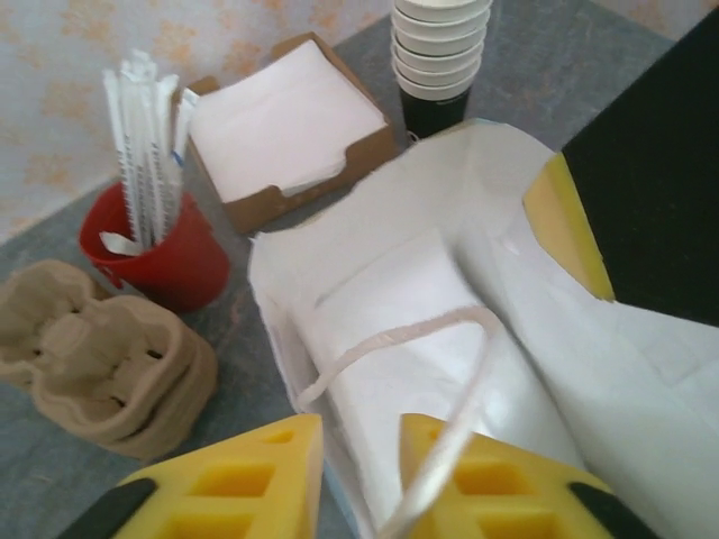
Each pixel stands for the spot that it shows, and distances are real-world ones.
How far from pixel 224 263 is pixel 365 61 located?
36.2cm

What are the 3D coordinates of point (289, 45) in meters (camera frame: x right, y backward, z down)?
(-0.086, -0.584, -0.299)

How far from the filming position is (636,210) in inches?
3.30

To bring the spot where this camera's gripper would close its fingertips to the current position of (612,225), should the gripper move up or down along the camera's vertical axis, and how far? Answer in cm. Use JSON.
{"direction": "up", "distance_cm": 4.4}

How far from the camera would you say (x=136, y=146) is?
382 mm

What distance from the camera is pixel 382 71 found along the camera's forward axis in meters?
0.611

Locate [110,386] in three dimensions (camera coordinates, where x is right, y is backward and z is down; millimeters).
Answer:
(-200, -361, 96)

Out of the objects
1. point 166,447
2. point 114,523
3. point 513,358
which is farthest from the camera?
point 166,447

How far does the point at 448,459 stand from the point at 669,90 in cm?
7.0

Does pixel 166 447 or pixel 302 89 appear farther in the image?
pixel 302 89

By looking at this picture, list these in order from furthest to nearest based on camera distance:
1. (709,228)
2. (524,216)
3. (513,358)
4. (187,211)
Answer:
1. (187,211)
2. (513,358)
3. (524,216)
4. (709,228)

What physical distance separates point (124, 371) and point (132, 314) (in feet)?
0.168

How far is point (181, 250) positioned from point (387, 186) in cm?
25.3

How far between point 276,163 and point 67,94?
256 mm

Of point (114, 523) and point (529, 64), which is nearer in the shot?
point (114, 523)

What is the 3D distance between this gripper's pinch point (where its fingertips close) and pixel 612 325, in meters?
0.124

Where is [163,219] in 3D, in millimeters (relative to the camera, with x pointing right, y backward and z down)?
(-173, -400, -46)

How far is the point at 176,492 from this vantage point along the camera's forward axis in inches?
2.39

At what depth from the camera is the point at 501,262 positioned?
8.79 inches

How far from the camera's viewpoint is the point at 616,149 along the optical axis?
82 millimetres

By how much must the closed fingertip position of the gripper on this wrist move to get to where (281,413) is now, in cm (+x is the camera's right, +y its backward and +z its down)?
(-6.8, -31.3, 9.7)

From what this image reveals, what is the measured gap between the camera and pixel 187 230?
0.395 metres

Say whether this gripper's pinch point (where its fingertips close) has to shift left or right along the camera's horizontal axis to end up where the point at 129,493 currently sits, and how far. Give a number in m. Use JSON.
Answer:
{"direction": "left", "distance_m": 0.032}

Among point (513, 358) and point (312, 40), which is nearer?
point (513, 358)

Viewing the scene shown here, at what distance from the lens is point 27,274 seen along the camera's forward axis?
404 millimetres

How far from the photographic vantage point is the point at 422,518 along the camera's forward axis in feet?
0.205

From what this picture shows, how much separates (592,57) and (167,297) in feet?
1.971
